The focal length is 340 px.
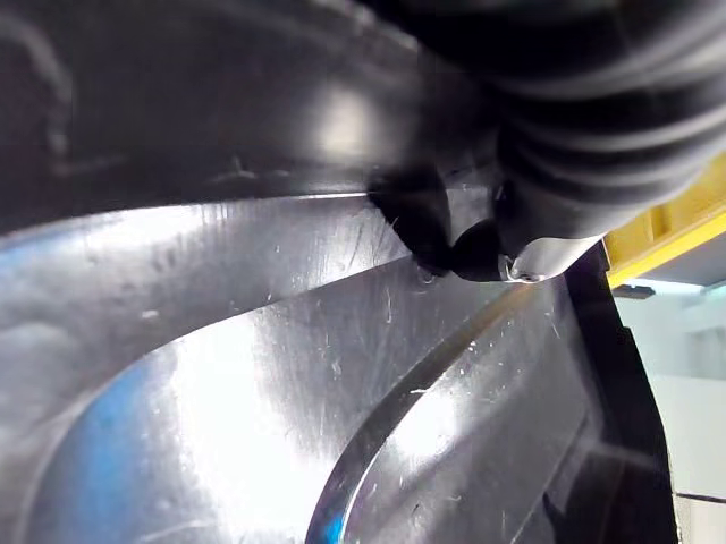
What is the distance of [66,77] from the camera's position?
0.232ft

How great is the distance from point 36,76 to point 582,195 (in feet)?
0.436

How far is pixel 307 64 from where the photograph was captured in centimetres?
8.4

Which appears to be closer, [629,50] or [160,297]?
[629,50]

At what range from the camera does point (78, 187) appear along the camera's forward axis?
99mm

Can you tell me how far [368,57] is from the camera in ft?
0.247

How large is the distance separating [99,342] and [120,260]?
24 mm

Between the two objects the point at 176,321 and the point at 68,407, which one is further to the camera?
the point at 176,321

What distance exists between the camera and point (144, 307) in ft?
0.330

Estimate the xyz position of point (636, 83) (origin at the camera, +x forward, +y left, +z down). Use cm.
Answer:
(7.5, -5.8, -4.4)

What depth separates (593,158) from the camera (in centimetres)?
9.7

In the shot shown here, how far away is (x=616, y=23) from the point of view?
0.077m

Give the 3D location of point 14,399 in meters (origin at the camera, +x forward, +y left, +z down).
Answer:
(0.065, 0.069, 0.022)

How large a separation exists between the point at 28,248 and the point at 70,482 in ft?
0.181

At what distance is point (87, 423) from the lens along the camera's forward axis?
8.3cm
